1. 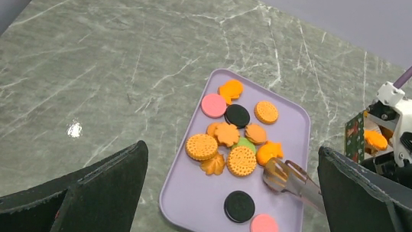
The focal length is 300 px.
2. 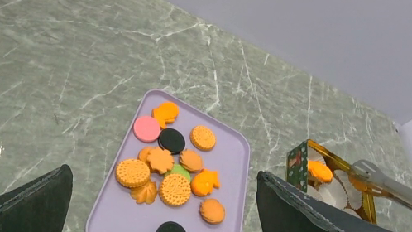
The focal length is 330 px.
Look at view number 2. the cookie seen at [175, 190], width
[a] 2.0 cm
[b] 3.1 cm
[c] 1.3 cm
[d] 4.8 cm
[d]
